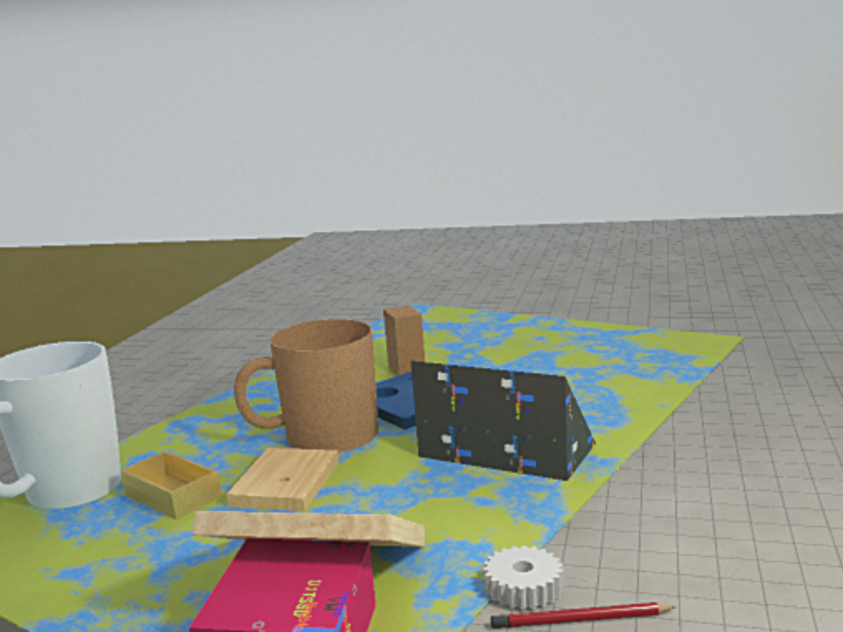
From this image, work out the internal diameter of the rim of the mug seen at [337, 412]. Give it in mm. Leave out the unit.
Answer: 85
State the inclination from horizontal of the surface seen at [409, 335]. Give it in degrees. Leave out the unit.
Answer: 90
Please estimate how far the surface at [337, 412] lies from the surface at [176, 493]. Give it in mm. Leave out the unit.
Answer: 149
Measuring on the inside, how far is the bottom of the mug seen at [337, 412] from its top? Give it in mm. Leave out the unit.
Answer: 89
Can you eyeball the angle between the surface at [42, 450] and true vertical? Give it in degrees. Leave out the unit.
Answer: 5
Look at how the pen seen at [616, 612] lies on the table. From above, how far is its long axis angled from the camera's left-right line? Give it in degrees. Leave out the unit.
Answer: 4
